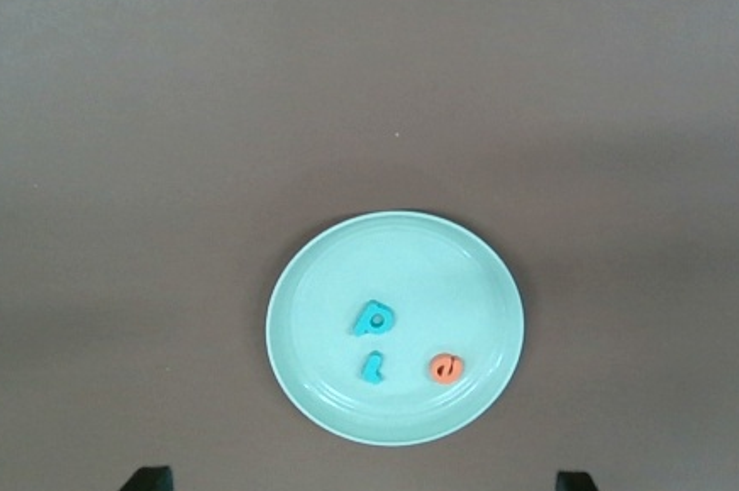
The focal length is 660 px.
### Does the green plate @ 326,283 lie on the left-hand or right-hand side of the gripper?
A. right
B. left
B

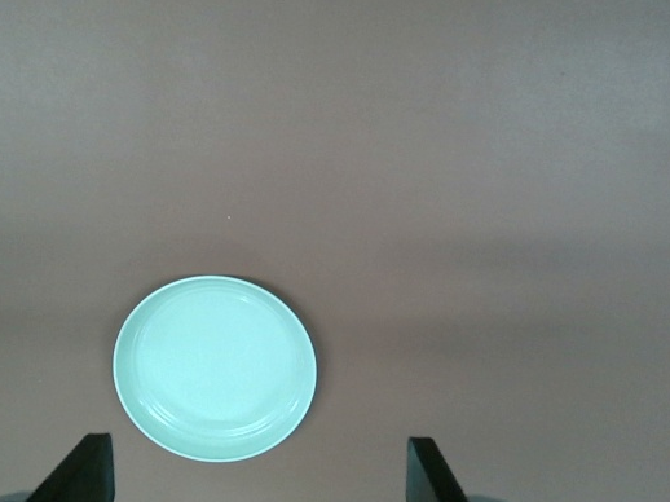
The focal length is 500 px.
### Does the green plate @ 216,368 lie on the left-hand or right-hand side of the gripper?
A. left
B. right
A

